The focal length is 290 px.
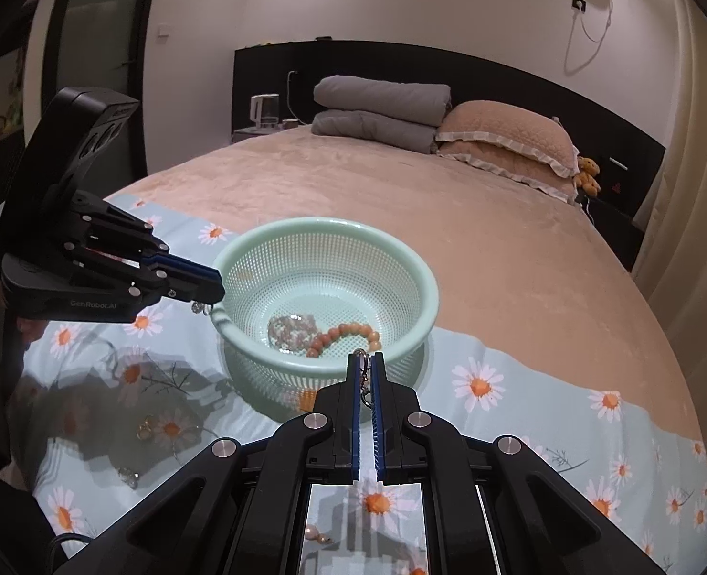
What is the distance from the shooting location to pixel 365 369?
0.12m

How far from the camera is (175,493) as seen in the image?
4.6 cm

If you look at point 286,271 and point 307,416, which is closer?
point 307,416

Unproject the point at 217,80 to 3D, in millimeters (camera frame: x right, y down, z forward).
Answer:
(-1022, -1548, 1627)

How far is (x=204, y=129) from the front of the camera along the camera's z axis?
5.772ft

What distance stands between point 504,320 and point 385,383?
1.001 ft

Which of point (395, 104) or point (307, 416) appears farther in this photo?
point (395, 104)

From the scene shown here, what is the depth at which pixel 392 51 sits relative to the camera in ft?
4.20

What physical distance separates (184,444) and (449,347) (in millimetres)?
272

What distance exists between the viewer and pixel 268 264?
326 millimetres

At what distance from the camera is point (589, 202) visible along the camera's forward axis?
3.471ft

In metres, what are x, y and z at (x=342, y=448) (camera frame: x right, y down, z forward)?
(-0.003, 0.043, 0.071)

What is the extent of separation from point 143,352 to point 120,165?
1779 mm

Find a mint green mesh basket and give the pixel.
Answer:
(407, 263)

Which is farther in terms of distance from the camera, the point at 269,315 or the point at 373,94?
the point at 373,94

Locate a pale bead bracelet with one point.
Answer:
(288, 327)

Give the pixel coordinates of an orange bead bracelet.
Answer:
(345, 332)

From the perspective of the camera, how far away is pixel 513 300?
0.38m

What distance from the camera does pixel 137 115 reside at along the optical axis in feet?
3.94

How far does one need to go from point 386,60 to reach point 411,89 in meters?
0.49
